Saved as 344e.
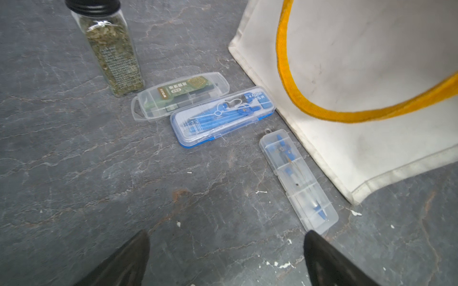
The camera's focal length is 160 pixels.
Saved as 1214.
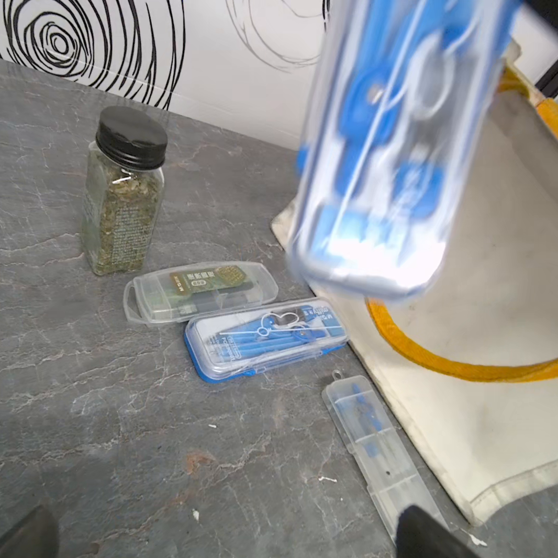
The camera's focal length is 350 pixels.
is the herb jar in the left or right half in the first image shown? Left.
